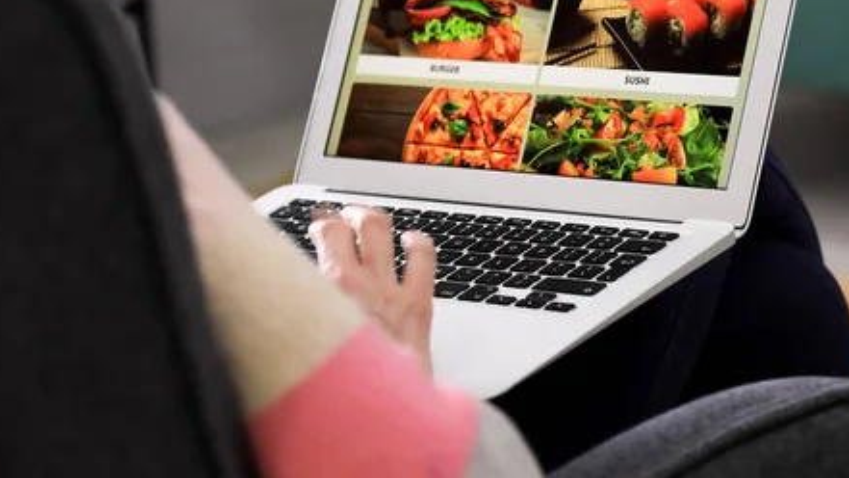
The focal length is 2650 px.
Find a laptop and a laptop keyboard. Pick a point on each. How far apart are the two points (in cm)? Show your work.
Laptop: at (557, 76), depth ≈ 185.3 cm
Laptop keyboard: at (507, 255), depth ≈ 173.3 cm
Gap in the image plane ≈ 12.2 cm
Depth gap = 185.3 − 173.3 = 12.0 cm
Total distance = √(gap in the image plane² + depth gap²) = √(12.2² + 12.0²) = 17.1 cm
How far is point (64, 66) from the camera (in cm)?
112.8
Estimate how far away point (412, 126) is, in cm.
189.9
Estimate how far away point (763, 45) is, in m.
1.797
